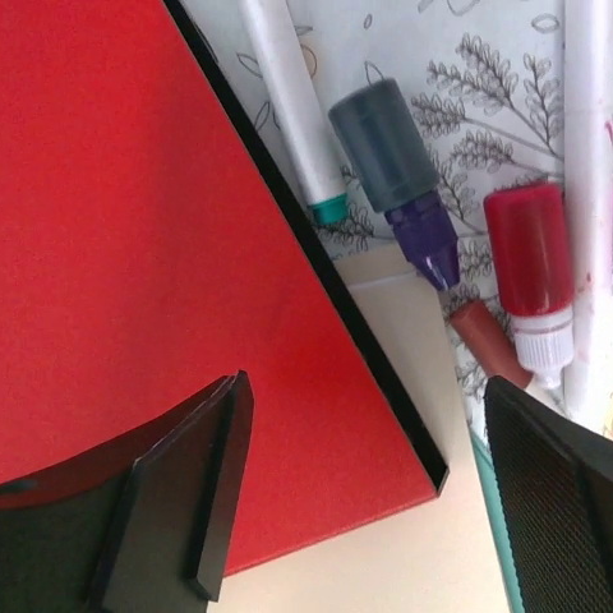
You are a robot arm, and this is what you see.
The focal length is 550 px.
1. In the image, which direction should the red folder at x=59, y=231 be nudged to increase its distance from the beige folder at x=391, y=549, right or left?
Left.
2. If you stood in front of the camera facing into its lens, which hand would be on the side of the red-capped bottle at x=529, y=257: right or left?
Left.
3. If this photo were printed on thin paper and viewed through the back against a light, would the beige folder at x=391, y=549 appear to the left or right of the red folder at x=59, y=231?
Left.
